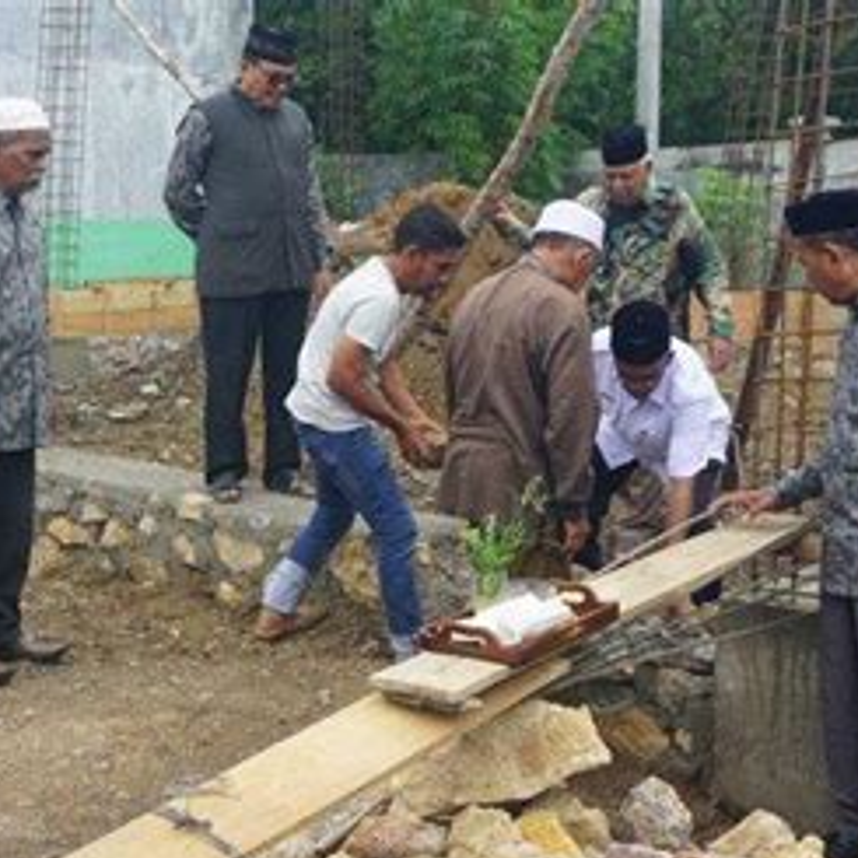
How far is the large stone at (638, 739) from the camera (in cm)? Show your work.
Opposite edges: (608, 710), (657, 762)
Physical size ≈ 22.0 cm
Size in the image = sqrt((657 - 608)^2 + (762 - 710)^2) = 71 px
Focal length ≈ 1550 px
Depth = focal length * physical size / size in the image = 1550 * 22.0 / 71 = 480.3 cm
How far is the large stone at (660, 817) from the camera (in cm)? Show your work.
Opposite edges: (618, 813), (692, 813)
Physical size ≈ 17.4 cm
Size in the image = 692 - 618 = 74 px
Depth = focal length * physical size / size in the image = 1550 * 17.4 / 74 = 364.5 cm
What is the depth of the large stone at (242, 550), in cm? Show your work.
Opposite edges: (211, 540), (266, 561)
Physical size ≈ 21.4 cm
Size in the image = sqrt((266 - 211)^2 + (561 - 540)^2) = 59 px
Depth = focal length * physical size / size in the image = 1550 * 21.4 / 59 = 562.2 cm
